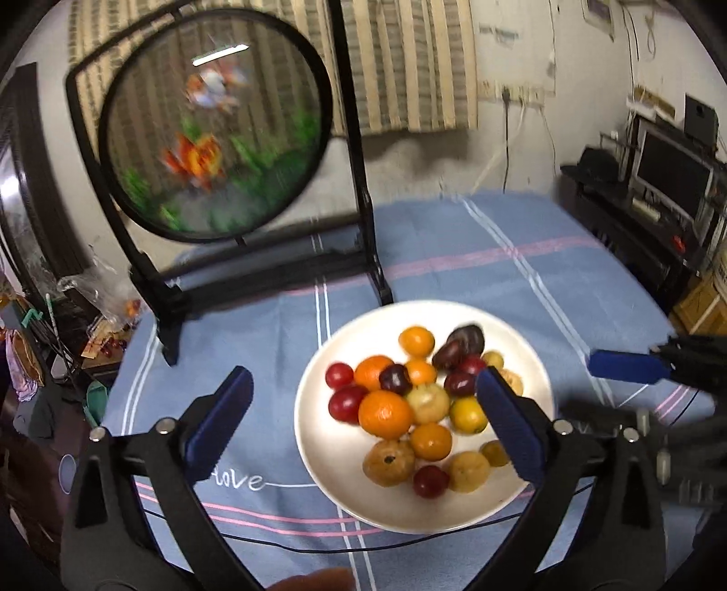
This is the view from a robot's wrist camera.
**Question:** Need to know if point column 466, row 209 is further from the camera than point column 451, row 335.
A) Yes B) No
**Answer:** A

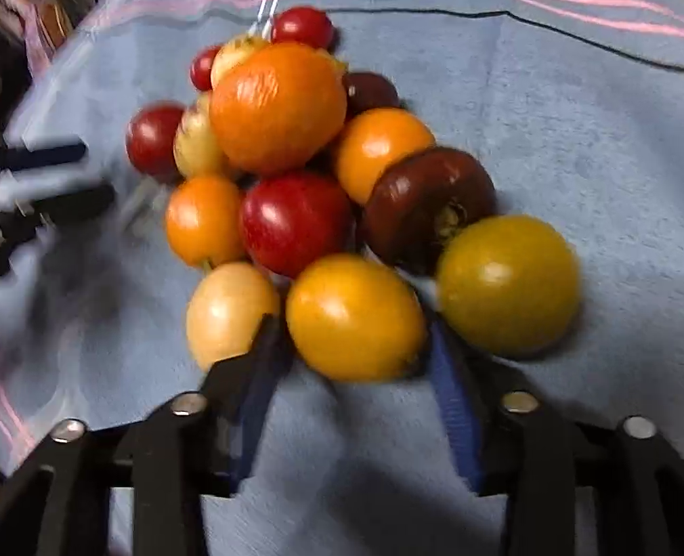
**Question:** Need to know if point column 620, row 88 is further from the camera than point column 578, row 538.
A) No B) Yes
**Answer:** B

